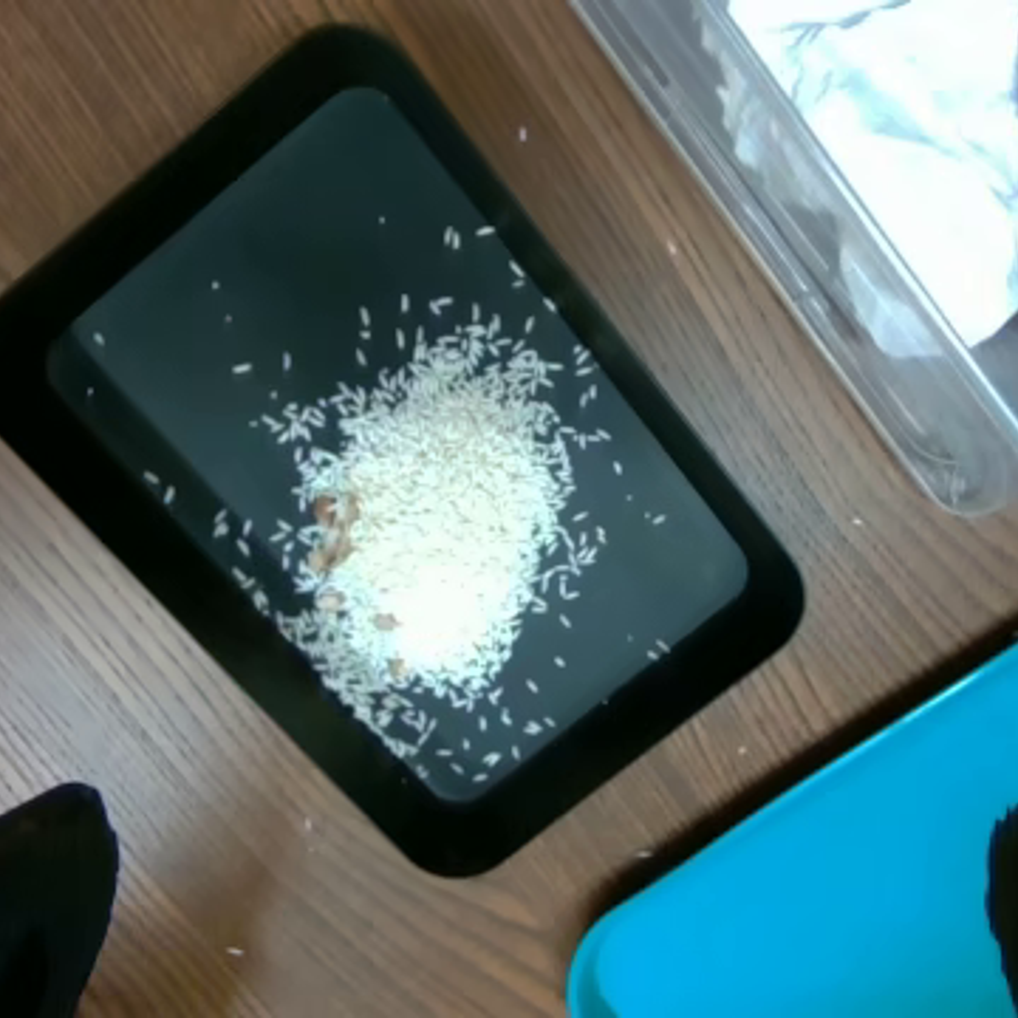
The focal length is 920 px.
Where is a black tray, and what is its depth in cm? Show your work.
Pixel: (306, 199)
Edge pixels: (144, 178), (636, 755)
Size in the image = sqrt((636 - 144)**2 + (755 - 178)**2) = 758 px
Actual size ~ 29.6 cm
Depth = focal length * actual size / size in the image = 920 * 29.6 / 758 = 35.9 cm
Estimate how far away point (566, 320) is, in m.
0.356
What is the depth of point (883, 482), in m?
0.381
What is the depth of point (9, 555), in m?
0.359
